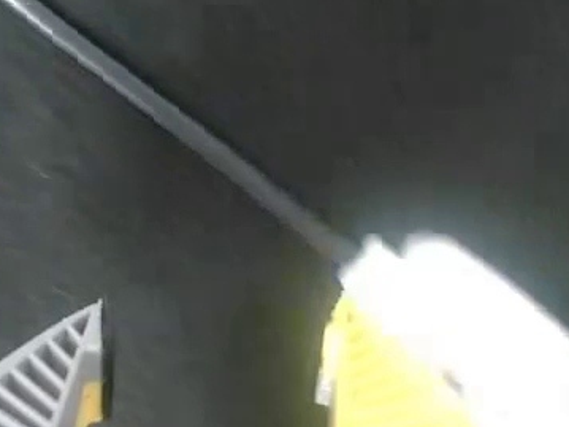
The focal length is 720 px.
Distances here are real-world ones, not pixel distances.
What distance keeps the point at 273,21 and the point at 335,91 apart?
0.77 inches

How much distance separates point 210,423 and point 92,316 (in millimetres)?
51

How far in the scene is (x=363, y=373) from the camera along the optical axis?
0.110 m

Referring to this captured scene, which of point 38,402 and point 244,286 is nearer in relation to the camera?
point 38,402

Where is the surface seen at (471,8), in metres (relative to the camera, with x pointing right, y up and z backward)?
(0.038, 0.042, -0.157)

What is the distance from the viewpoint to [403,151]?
157 mm

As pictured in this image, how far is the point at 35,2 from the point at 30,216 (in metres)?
0.045

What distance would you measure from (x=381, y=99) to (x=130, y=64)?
53 mm

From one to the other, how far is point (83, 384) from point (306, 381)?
0.207ft

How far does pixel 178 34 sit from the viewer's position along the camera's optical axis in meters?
0.150

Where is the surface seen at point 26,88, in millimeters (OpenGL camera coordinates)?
(-54, 26, -146)

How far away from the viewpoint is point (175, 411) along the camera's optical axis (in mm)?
154

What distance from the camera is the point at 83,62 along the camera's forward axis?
147 millimetres

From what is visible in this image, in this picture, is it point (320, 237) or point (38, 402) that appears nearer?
point (38, 402)

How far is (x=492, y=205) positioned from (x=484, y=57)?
0.101 ft

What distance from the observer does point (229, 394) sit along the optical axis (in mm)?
155

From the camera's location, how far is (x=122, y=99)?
14.9 centimetres

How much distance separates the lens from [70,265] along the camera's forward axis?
5.87 inches

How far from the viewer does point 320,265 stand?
0.511ft

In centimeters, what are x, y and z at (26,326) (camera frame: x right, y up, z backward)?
(-5.5, -2.4, -14.9)
